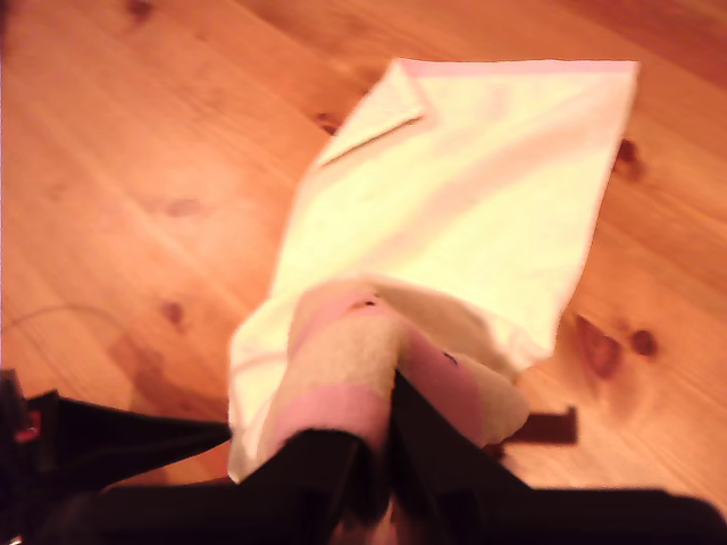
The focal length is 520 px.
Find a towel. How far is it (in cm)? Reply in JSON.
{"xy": [437, 241], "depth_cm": 35.5}
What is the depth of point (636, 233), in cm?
33.1
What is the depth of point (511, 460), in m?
0.305
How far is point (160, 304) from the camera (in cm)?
38.3
